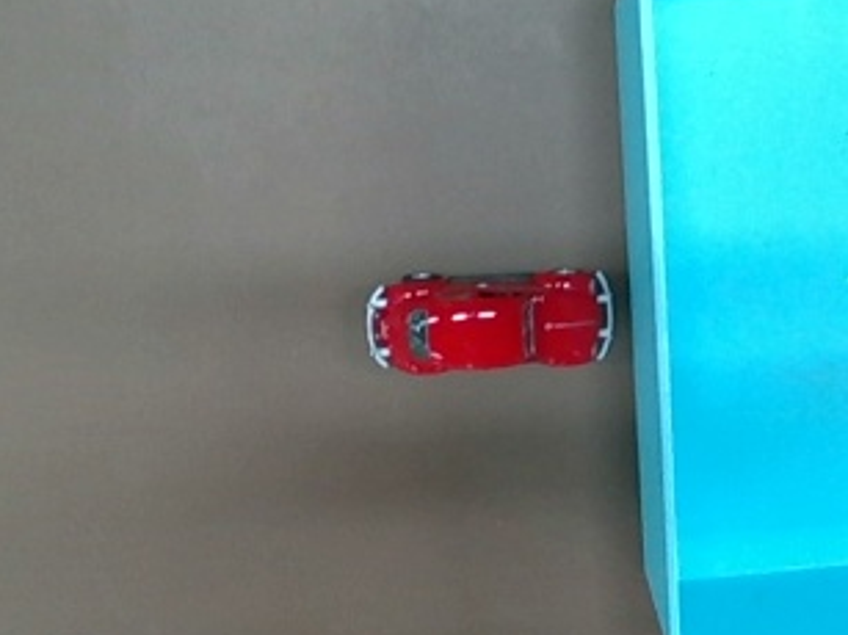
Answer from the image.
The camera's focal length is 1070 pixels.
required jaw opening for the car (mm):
42
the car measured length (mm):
115
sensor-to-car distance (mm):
488
